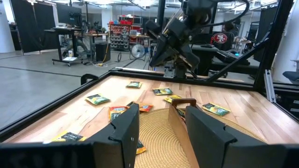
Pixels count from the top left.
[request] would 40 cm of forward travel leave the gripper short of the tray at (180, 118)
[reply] no
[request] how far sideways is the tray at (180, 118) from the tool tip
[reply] right 55 mm
